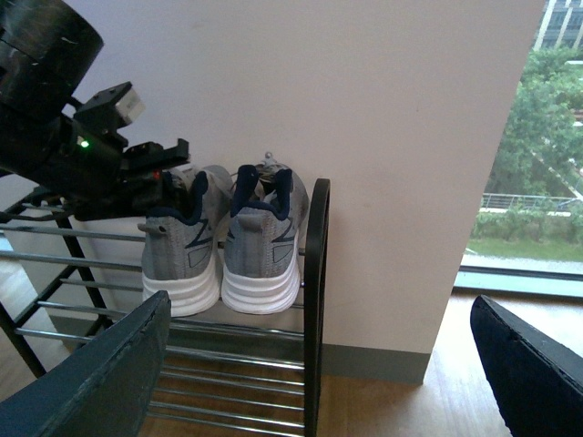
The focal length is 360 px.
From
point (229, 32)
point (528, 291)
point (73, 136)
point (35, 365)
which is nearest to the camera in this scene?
point (73, 136)

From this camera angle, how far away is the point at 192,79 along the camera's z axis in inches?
20.04

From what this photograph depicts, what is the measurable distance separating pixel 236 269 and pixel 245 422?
586mm

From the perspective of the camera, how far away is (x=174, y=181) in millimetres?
350

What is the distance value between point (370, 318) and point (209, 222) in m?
0.474

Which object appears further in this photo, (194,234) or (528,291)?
(528,291)

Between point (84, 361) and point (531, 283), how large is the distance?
53.67 inches

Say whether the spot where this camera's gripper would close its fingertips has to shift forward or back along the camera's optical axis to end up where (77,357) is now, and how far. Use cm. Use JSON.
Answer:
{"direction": "back", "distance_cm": 2.9}

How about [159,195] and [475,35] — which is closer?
[159,195]

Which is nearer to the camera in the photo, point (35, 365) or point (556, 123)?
point (35, 365)

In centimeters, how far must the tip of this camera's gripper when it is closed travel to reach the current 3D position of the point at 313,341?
41.3

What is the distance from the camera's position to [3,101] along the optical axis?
0.230m

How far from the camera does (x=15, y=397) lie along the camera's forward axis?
2.44 inches

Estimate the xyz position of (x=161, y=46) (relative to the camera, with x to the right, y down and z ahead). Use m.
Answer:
(-0.177, -0.240, 0.490)

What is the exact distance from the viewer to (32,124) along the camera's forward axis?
245 millimetres

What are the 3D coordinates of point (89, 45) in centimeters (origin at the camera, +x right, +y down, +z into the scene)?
(-13.7, -12.0, 24.3)

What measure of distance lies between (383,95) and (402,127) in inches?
2.13

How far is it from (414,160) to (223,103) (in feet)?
0.959

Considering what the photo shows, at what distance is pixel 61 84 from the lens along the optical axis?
0.787 feet

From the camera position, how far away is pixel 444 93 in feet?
1.571

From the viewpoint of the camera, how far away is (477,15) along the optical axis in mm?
425

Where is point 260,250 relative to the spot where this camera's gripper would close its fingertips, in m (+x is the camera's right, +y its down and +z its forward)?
(-0.037, 0.003, 0.232)

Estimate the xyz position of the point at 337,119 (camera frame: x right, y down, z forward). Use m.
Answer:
(0.065, -0.147, 0.515)

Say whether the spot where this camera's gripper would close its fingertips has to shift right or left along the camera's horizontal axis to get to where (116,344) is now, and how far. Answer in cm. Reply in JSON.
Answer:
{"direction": "left", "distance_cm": 4.5}

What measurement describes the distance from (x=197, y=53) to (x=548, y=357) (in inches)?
20.52

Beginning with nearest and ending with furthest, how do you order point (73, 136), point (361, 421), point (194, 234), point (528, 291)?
point (73, 136)
point (194, 234)
point (361, 421)
point (528, 291)

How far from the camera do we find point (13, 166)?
0.824 ft
